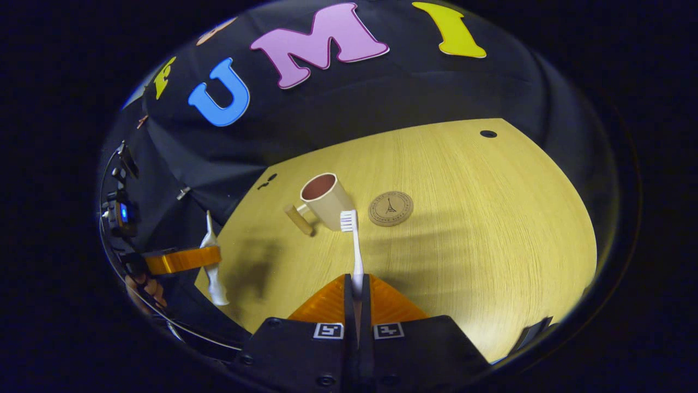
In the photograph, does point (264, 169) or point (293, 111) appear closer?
point (293, 111)

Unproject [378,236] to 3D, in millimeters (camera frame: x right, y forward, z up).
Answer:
(48, 290, -68)

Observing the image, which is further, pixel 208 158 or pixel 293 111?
pixel 208 158

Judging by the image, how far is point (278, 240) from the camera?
37.7 cm

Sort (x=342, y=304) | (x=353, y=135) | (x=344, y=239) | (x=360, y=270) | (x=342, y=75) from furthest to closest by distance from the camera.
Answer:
1. (x=353, y=135)
2. (x=342, y=75)
3. (x=344, y=239)
4. (x=360, y=270)
5. (x=342, y=304)

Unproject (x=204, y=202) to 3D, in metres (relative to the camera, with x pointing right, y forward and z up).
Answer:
(-0.911, 0.812, -0.008)

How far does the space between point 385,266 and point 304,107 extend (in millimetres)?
569

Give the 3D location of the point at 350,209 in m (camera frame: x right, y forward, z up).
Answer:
(0.001, 0.323, -0.016)

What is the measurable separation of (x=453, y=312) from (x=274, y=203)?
53.7 cm

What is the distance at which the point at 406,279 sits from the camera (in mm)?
214

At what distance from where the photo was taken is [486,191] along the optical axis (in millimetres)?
253

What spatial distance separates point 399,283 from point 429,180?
23.6cm

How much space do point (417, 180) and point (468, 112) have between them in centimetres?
41.7

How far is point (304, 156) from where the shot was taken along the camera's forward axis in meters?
0.698

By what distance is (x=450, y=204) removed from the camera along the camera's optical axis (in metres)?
0.273

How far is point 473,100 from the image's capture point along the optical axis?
15.19 inches

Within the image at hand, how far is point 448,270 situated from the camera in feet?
0.641

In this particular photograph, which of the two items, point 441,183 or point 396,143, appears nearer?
point 441,183

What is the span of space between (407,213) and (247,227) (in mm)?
464

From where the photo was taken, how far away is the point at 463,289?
0.165 m

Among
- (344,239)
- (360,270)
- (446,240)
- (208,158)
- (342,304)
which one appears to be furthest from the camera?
(208,158)

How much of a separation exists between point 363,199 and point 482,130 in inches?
18.02
